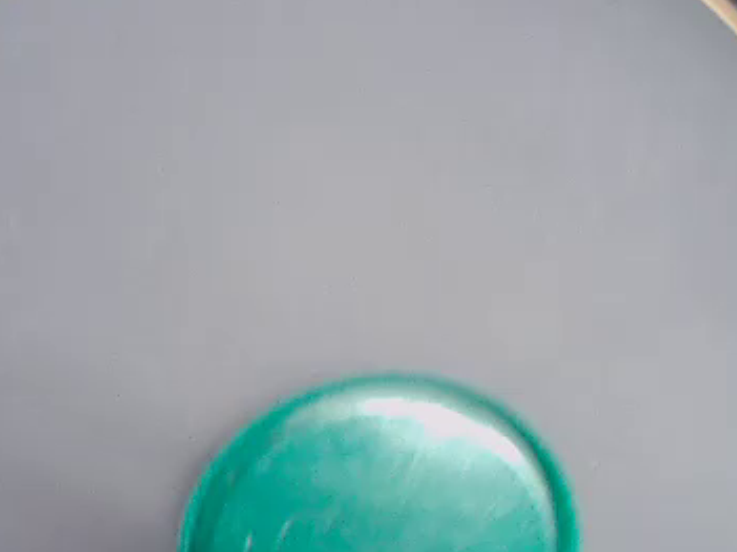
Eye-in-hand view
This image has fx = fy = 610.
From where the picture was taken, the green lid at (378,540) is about 11 cm away.
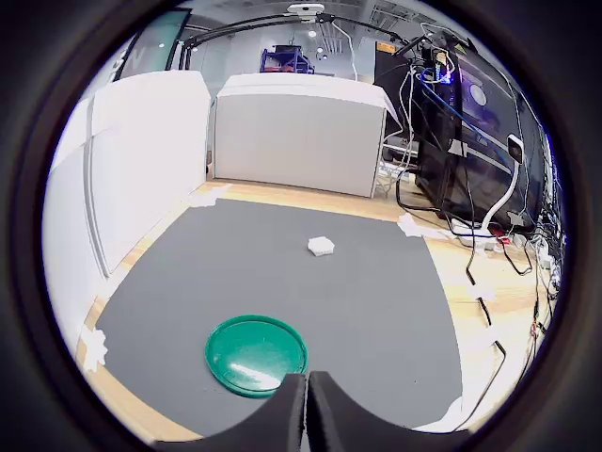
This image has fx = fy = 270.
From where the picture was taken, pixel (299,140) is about 48 cm away.
